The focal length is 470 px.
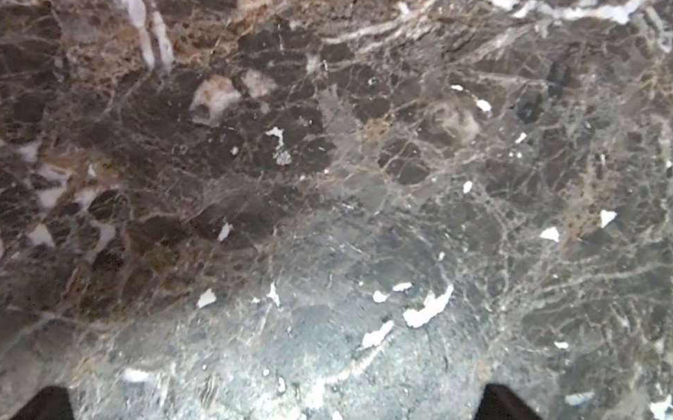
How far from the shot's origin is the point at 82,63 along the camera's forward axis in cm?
12.6

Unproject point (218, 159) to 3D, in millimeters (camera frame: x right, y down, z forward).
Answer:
(-38, -15, 144)

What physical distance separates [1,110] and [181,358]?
0.282 feet

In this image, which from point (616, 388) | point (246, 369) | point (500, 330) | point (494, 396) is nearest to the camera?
point (494, 396)

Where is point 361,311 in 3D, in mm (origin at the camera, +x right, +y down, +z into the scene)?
(7, 31, 167)

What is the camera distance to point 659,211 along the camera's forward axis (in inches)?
8.60

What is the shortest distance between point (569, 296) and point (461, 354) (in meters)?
0.052

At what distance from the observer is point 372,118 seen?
0.164 meters

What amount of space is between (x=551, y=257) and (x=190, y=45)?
6.04 inches

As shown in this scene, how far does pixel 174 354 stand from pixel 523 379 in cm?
13.0

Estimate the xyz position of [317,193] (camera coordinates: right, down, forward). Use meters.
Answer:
(-0.007, -0.006, 0.158)

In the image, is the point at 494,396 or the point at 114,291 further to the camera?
the point at 114,291

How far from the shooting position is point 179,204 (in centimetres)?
14.1

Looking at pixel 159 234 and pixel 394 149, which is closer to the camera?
pixel 159 234

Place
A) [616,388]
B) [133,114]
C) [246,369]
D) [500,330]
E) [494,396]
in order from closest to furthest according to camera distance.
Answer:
[494,396], [133,114], [246,369], [500,330], [616,388]

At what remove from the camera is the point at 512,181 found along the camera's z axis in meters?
0.188

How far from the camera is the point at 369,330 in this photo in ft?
0.556

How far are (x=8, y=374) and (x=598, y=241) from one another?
0.213 meters

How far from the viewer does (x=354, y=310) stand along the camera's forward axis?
16.6 cm

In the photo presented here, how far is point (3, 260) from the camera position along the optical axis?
0.123 meters

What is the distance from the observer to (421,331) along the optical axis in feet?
0.581
